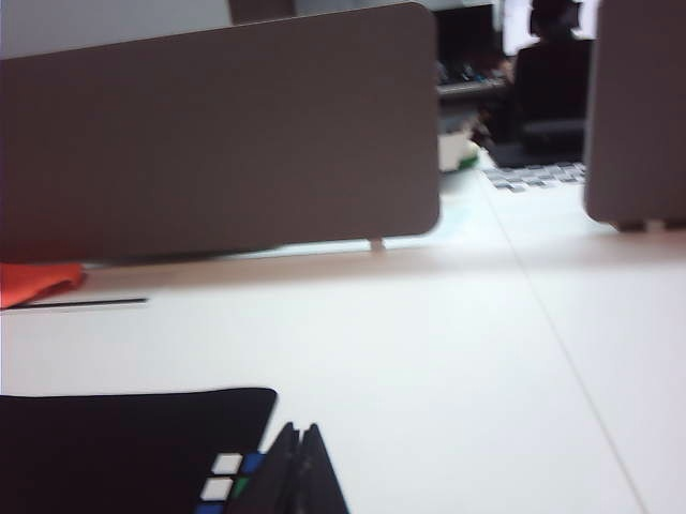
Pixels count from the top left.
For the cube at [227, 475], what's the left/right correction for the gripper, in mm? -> About 68 mm to the left, I think.
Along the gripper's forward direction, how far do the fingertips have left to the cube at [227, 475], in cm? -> Still 12.1 cm.
